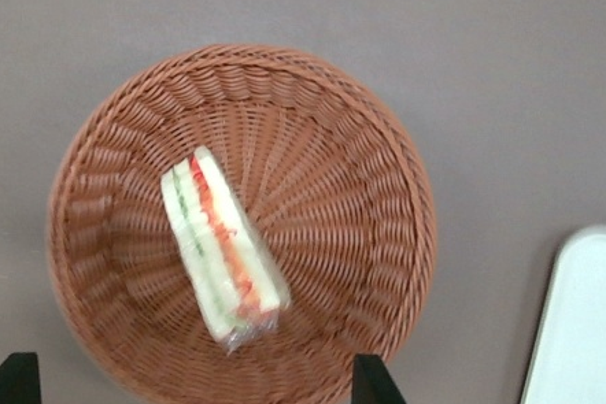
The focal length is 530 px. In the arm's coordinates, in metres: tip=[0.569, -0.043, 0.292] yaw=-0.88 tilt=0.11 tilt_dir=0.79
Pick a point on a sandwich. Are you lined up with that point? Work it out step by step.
Sandwich: pixel (220, 248)
Where the gripper would land: (223, 253)
Gap right in the image ≈ -0.002 m
Gap up in the image ≈ 0.003 m
Image right, in the arm's axes = (cos(yaw), sin(yaw)) = (cos(-0.88), sin(-0.88)) = (0.637, -0.771)
Image up, in the arm's axes = (-sin(yaw), cos(yaw)) = (0.771, 0.637)
Move = gap right * image right + gap up * image up = -0.002 * (0.637, -0.771) + 0.003 * (0.771, 0.637) = (0.001, 0.003) m
Target = tip + move = (0.569, -0.043) + (0.001, 0.003) = (0.570, -0.040) m
Length of the move = sqrt(0.001^2 + 0.003^2) = 0.003 m
Lined up (within 0.02 m)? 0.003 < 0.02, so yes
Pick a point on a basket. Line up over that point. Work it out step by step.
Basket: pixel (339, 226)
Where the gripper would land: (223, 253)
Gap right in the image ≈ 0.093 m
Gap up in the image ≈ 0.007 m
Image right, in the arm's axes = (cos(yaw), sin(yaw)) = (cos(-0.88), sin(-0.88)) = (0.637, -0.771)
Image up, in the arm's axes = (-sin(yaw), cos(yaw)) = (0.771, 0.637)
Move = gap right * image right + gap up * image up = 0.093 * (0.637, -0.771) + 0.007 * (0.771, 0.637) = (0.065, -0.067) m
Target = tip + move = (0.569, -0.043) + (0.065, -0.067) = (0.634, -0.110) m
Length of the move = sqrt(0.065^2 + (-0.067)^2) = 0.093 m
Lined up before moving (within 0.02 m)? 0.093 >= 0.02, so no
